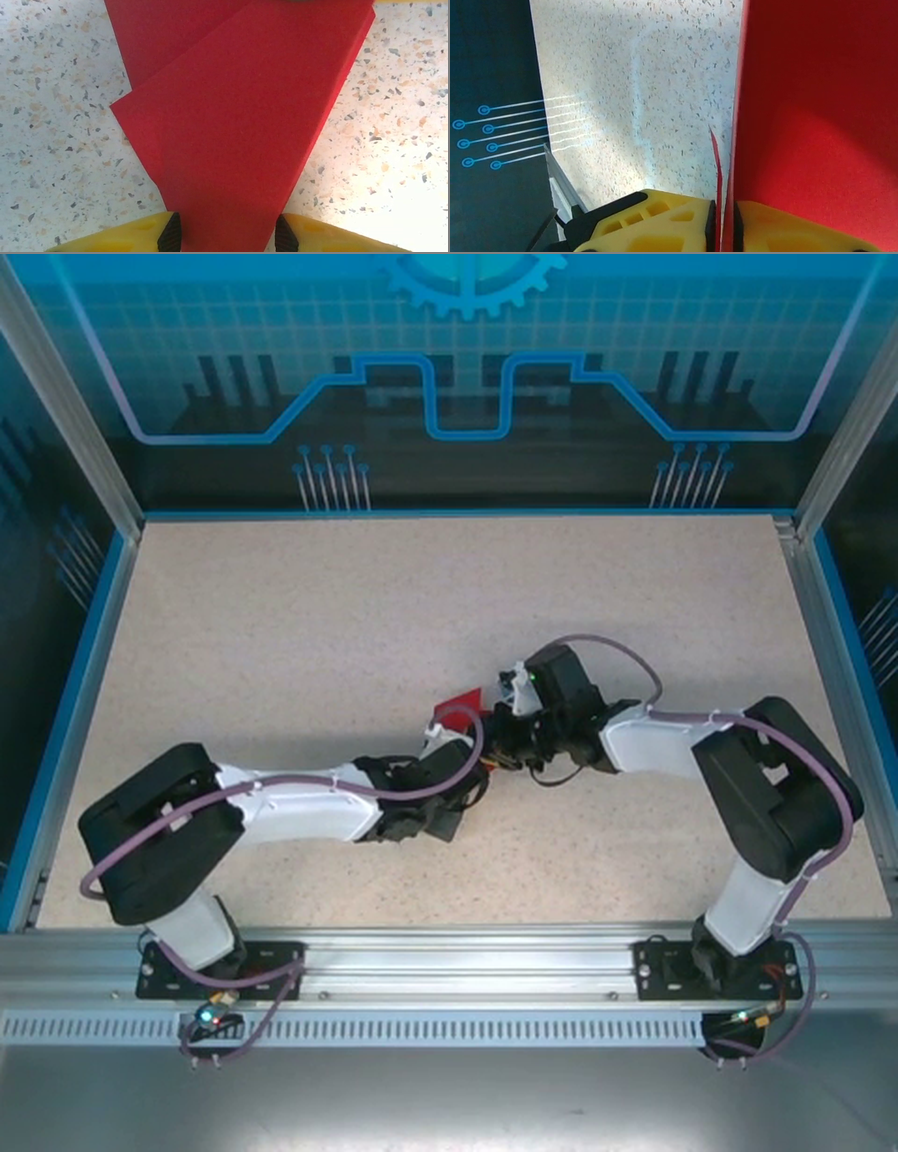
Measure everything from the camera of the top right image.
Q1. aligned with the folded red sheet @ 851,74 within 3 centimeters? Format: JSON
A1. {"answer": false}

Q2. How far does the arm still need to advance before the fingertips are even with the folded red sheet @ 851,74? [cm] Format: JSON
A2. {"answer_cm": 2.5}

